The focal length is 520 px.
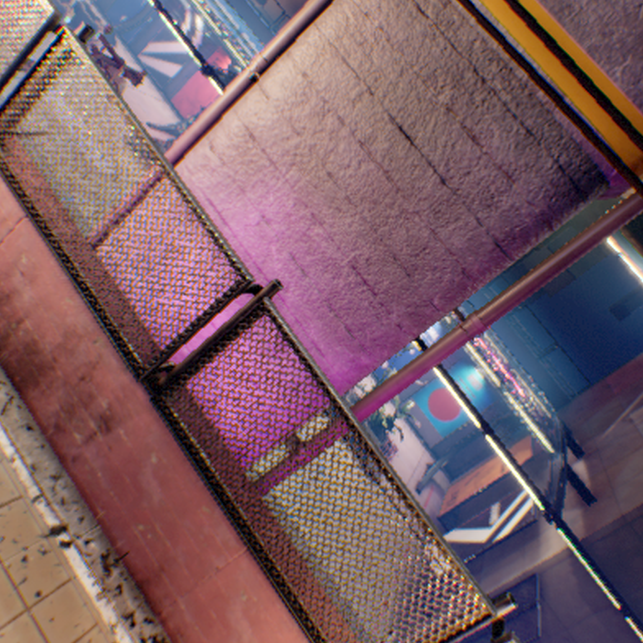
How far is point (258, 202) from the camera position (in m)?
5.30

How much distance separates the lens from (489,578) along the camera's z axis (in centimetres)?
1516

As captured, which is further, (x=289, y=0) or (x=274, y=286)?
(x=289, y=0)

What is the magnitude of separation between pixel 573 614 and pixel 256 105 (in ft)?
48.9

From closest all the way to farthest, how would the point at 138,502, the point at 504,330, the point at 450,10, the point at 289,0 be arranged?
the point at 138,502
the point at 450,10
the point at 504,330
the point at 289,0

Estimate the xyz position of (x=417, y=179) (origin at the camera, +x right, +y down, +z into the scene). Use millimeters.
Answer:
(895, -1317, 4678)

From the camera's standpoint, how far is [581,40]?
399 cm

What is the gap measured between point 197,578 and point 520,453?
18.1 m

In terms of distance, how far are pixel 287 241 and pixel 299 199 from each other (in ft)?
1.43

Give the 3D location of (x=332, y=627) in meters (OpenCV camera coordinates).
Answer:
(0.10, 2.18, 3.96)

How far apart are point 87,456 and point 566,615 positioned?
1429 cm

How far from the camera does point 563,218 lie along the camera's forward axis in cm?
440

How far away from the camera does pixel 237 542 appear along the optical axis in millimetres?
3824

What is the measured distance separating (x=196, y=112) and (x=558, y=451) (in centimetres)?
2567

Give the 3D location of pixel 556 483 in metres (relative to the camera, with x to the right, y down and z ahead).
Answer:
(5.98, 4.02, 13.14)

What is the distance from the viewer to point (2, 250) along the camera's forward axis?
4.35 meters

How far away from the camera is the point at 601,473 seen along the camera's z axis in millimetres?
15717

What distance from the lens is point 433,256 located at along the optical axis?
4708 millimetres

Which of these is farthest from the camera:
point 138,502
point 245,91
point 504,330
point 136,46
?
point 136,46

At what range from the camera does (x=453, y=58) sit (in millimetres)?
4434

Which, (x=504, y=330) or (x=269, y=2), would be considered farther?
(x=269, y=2)

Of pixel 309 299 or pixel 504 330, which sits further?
pixel 504 330

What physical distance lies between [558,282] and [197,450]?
145 ft
